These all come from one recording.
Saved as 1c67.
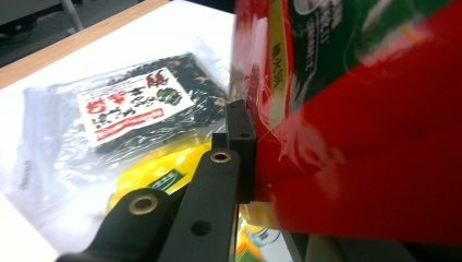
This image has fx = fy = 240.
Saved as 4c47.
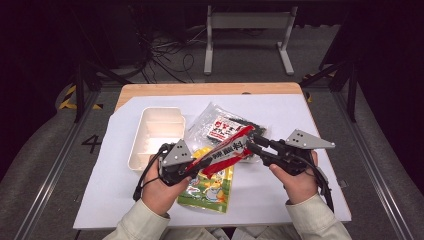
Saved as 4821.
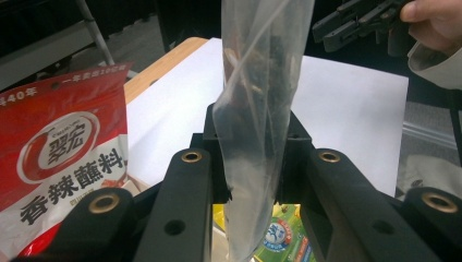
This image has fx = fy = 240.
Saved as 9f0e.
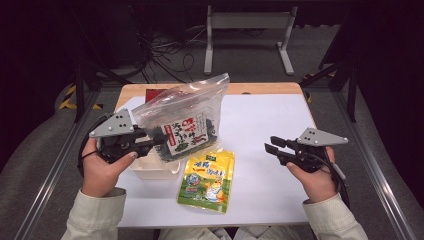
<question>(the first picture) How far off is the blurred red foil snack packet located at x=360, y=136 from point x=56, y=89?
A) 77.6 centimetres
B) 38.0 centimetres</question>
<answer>B</answer>
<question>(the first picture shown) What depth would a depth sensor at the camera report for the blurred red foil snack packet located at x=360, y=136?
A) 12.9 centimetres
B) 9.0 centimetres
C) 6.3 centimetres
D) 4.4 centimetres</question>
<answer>D</answer>
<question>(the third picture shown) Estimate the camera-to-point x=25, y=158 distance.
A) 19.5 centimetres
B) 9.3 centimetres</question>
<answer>A</answer>
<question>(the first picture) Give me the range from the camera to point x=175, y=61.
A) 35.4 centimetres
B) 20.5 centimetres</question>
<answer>A</answer>
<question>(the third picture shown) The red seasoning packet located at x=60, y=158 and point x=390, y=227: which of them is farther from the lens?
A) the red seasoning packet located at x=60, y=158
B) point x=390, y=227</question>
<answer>A</answer>
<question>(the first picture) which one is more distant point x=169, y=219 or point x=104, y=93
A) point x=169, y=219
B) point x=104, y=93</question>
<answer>B</answer>
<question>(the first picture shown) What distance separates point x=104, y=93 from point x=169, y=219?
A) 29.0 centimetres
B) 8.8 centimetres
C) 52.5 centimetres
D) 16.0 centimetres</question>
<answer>A</answer>
